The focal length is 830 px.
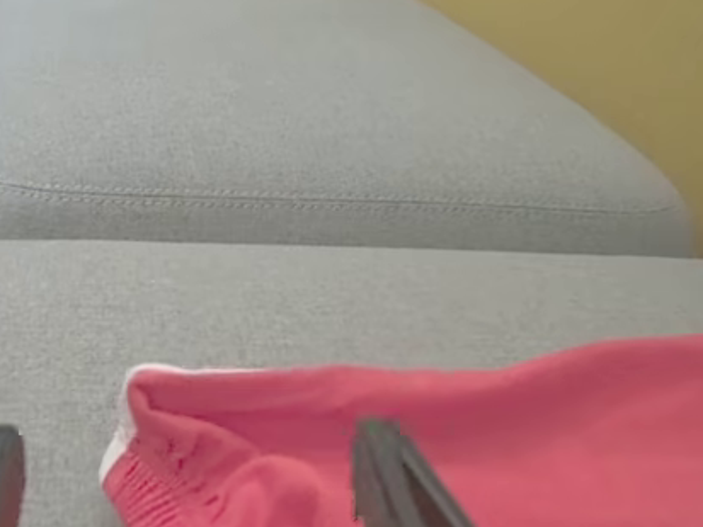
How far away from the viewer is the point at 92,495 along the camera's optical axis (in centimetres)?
21.9

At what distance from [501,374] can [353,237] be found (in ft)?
1.110

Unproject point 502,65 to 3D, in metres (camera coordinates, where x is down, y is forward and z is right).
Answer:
(-0.184, 0.857, 0.137)

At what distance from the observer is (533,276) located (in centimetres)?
40.8

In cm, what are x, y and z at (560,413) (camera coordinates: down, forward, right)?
(4.4, 24.9, 5.9)

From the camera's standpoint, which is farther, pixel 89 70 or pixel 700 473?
pixel 89 70

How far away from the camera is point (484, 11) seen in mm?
1099

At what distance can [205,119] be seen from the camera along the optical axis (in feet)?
1.925

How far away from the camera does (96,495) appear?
219mm

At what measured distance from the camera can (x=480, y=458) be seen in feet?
0.748

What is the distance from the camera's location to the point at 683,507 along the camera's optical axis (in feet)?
0.723

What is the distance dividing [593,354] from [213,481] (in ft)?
0.415

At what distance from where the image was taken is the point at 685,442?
261mm

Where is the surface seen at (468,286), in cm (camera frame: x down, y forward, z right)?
(1.1, 38.5, 5.0)

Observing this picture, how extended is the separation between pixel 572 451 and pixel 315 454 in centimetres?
8.1

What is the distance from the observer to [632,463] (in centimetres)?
24.5

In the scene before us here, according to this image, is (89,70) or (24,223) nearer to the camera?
(24,223)

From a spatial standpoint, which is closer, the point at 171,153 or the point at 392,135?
the point at 171,153

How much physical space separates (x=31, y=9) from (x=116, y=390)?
2.206 ft

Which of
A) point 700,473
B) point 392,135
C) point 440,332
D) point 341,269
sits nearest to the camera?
point 700,473

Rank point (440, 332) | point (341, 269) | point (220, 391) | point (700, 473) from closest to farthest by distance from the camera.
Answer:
point (220, 391) → point (700, 473) → point (440, 332) → point (341, 269)

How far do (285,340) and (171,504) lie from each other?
0.442 ft

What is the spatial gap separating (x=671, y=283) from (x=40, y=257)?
0.961 feet
